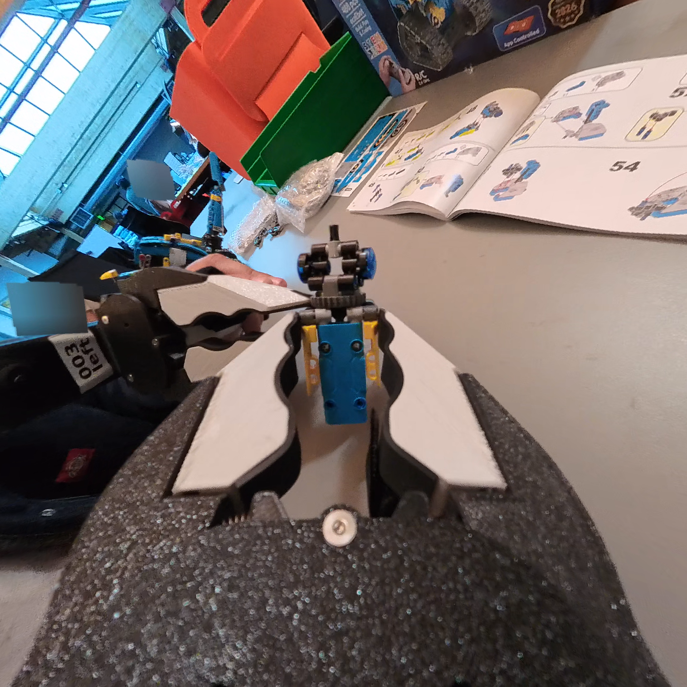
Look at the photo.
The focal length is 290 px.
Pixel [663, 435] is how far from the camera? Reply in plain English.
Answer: Looks like 11.0 cm.
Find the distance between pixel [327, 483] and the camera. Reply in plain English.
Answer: The depth is 19.6 cm.
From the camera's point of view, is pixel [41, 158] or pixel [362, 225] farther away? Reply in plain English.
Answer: pixel [41, 158]
